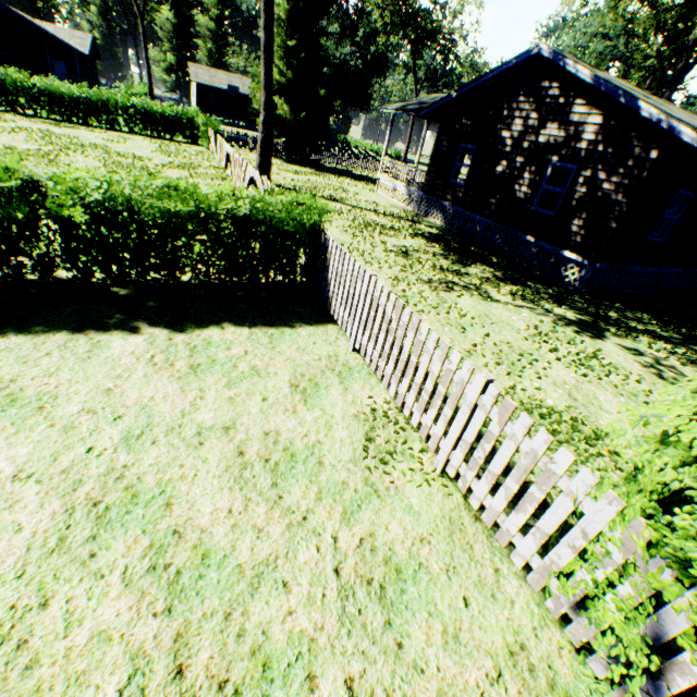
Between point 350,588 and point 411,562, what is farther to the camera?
point 411,562

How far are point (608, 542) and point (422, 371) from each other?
2.25 meters

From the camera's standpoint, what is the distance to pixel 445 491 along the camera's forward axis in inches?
151

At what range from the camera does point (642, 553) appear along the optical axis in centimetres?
225

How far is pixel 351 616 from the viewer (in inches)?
105

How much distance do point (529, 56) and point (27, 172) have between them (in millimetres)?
15028

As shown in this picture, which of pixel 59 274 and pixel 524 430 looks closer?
pixel 524 430

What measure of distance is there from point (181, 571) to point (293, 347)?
3423 millimetres

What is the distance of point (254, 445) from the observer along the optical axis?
3850mm

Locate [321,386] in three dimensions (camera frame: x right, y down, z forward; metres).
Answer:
(-0.38, 0.53, 4.95)

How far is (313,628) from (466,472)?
1.97 meters

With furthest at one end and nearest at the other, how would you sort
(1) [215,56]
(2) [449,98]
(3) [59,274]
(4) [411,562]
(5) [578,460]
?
(1) [215,56]
(2) [449,98]
(3) [59,274]
(5) [578,460]
(4) [411,562]

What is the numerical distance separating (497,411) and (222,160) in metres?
20.3

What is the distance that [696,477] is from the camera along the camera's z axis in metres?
2.06

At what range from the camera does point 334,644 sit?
99.0 inches

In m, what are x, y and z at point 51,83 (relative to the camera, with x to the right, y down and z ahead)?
(-18.27, -16.32, 21.45)

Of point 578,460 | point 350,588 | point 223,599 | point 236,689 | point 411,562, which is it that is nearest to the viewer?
point 236,689

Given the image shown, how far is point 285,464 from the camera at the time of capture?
373cm

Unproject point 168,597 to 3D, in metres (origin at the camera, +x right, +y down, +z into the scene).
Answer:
(-1.32, 1.82, 2.55)

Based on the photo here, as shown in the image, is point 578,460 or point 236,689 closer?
point 236,689

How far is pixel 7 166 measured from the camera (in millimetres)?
5121

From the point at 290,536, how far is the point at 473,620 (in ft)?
5.38

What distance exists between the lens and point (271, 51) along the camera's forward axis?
14.9 meters
